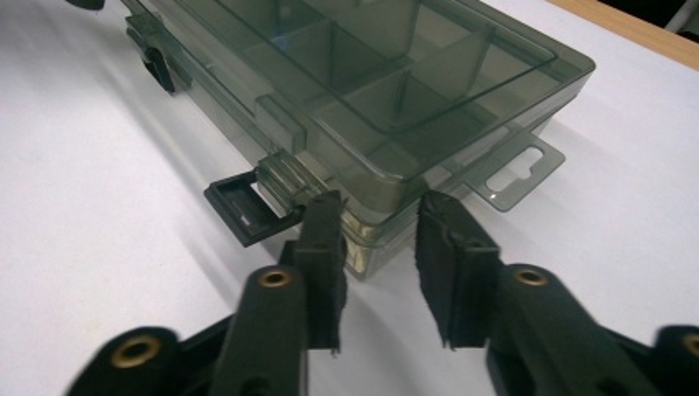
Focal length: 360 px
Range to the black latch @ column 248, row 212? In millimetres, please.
118 millimetres.
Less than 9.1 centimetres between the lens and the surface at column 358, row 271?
No.
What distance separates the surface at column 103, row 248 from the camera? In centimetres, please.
13.7 centimetres.
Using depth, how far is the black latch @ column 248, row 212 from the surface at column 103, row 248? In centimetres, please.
6.6 centimetres.
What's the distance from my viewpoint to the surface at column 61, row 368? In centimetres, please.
11.2 centimetres.
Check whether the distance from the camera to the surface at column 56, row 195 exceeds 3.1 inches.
Yes.
